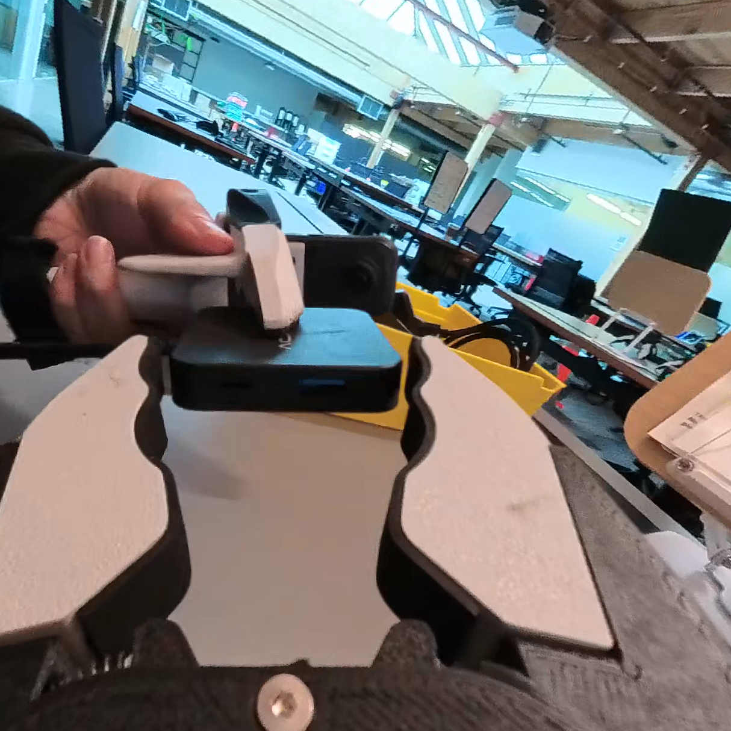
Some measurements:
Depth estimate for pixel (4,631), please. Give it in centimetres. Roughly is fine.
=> Its depth is about 5 cm.
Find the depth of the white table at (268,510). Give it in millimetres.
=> Close to 302 mm.
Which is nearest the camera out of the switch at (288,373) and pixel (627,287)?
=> The switch at (288,373) is the nearer one.
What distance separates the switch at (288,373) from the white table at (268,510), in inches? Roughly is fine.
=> Around 8 in, point to point.
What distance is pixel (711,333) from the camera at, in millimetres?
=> It's about 5699 mm away.
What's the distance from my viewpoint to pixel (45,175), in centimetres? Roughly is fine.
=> Looks like 22 cm.
